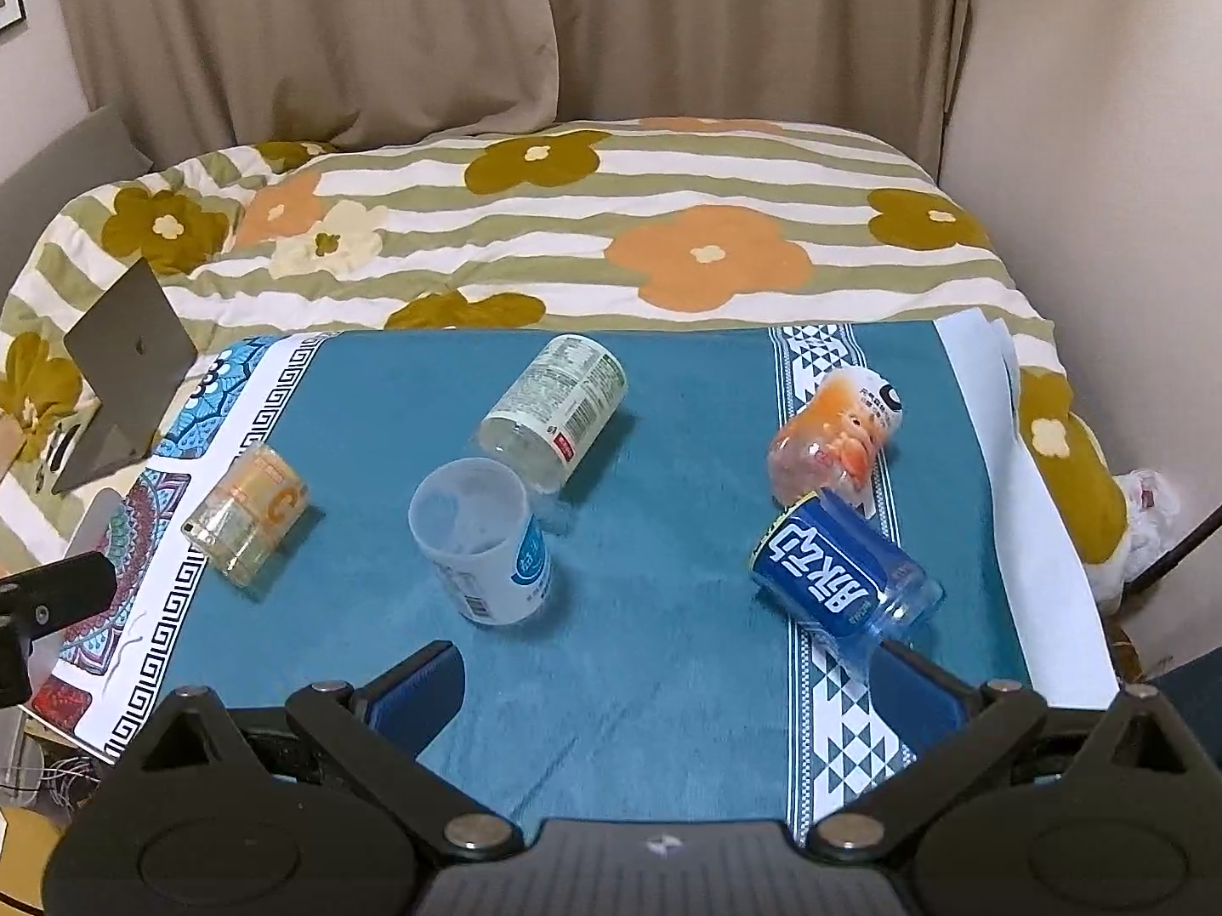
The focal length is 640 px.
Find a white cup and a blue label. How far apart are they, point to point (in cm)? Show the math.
White cup: pixel (470, 516), depth ≈ 29.6 cm
Blue label: pixel (531, 554), depth ≈ 30.4 cm
Offset in the image plane ≈ 3.4 cm
Depth offset = 30.4 − 29.6 = 0.8 cm
Distance = √(offset in the image plane² + depth offset²) = √(3.4² + 0.8²) = 3.5 cm
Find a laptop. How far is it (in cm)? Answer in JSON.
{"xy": [134, 351], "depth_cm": 66.1}
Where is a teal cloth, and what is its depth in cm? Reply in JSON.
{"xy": [640, 696], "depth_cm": 31.2}
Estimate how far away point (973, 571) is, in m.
0.345
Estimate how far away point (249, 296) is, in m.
0.878
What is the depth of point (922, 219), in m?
0.917
